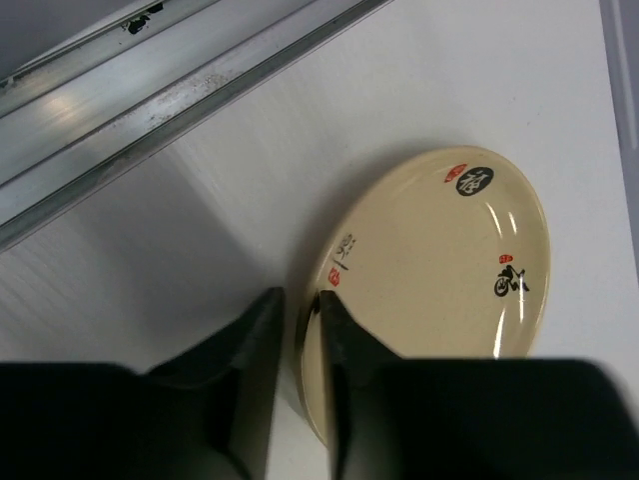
1. Estimate depth: the aluminium rail at x=151, y=111. Use meters. Format: JSON
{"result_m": 0.122}
2. Please tell me the depth of the surface at x=612, y=293 as seen from the camera. Use meters. Format: JSON
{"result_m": 0.300}
3. which one is more distant the surface at x=370, y=301 or the surface at x=178, y=322
Format: JSON
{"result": "surface at x=370, y=301"}
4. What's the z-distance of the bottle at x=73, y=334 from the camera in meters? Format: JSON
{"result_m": null}
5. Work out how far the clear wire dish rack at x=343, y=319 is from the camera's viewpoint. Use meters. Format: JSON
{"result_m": null}
6. Find a cream plate and give the pixel. Format: JSON
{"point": [439, 260]}
